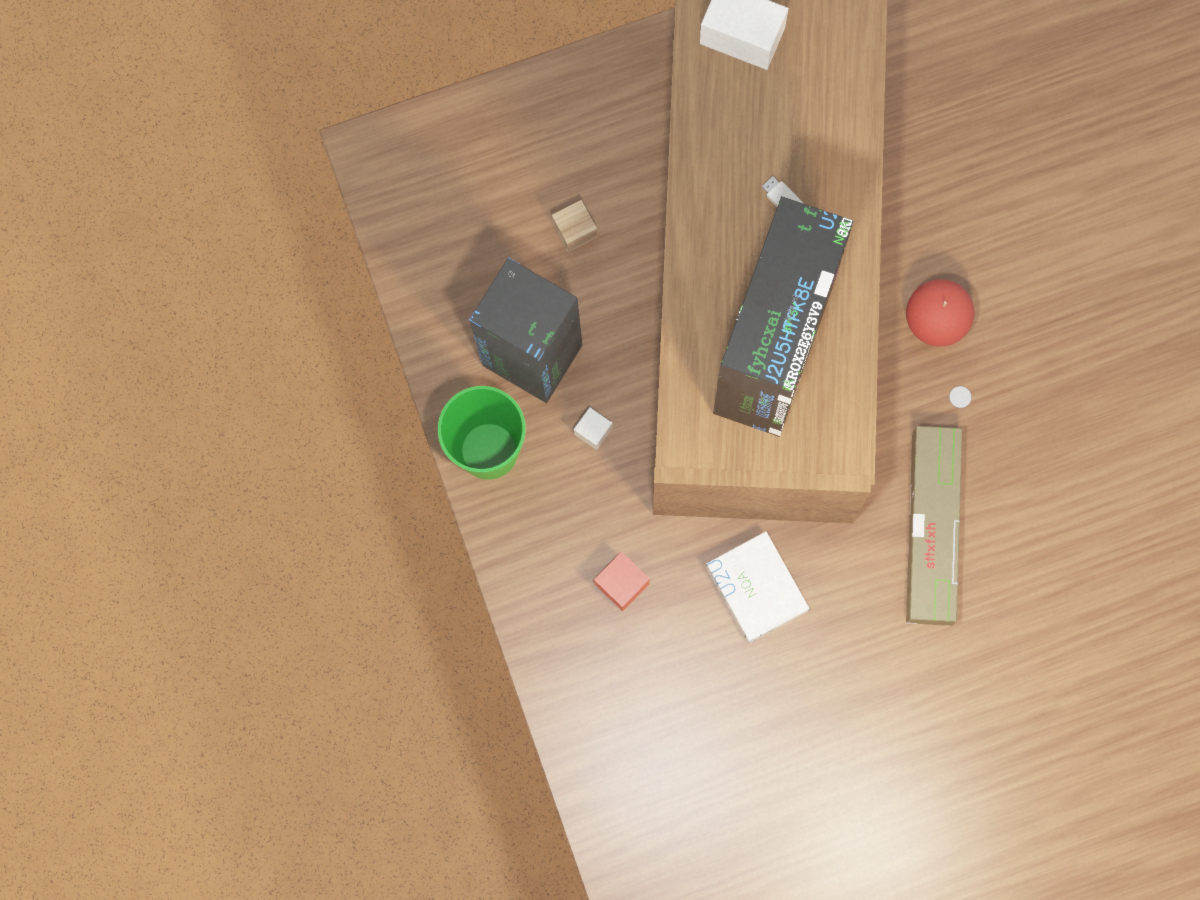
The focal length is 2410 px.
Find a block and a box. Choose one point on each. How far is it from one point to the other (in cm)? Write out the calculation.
Block: pixel (593, 428), depth ≈ 235.5 cm
Box: pixel (757, 587), depth ≈ 232.2 cm
Gap in the image plane ≈ 22.1 cm
Depth gap = 235.5 - 232.2 = 3.3 cm
Distance = √(gap in the image plane² + depth gap²) = √(22.1² + 3.3²) = 22.3 cm
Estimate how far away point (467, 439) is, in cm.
237.9
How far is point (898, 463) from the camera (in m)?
2.371
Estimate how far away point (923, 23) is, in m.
2.454
